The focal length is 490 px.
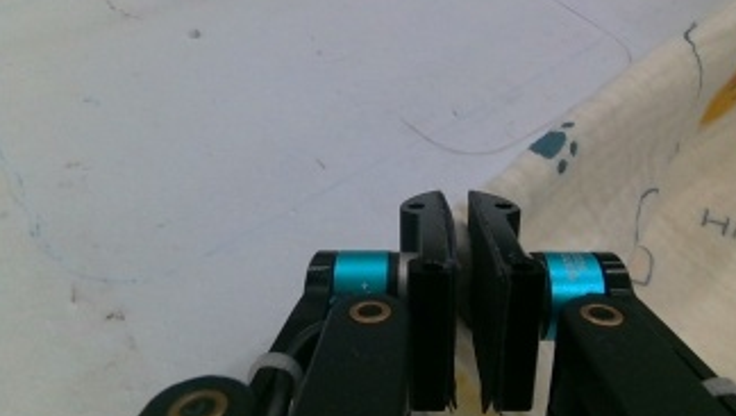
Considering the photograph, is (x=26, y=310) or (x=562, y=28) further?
(x=562, y=28)

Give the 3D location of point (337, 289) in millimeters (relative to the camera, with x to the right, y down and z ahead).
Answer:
(-5, 14, 82)

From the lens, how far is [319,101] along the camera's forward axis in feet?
0.700

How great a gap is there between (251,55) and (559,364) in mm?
203

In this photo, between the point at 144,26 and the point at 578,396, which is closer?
the point at 578,396

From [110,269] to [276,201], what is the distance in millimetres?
55

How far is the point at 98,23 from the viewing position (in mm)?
238

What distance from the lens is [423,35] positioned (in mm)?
251

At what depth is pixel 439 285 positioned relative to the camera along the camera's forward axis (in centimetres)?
7.7

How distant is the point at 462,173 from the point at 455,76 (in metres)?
0.063

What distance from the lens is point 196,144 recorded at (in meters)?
0.193

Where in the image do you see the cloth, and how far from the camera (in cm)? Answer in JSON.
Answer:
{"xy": [721, 167], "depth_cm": 19.2}

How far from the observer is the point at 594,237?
0.153 metres

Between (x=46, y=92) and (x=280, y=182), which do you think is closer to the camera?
(x=280, y=182)

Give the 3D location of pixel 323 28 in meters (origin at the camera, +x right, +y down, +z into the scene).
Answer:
(-0.022, -0.089, 0.249)

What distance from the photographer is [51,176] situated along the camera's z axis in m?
0.180

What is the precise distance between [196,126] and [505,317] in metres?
0.159

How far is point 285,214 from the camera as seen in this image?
17.5 cm
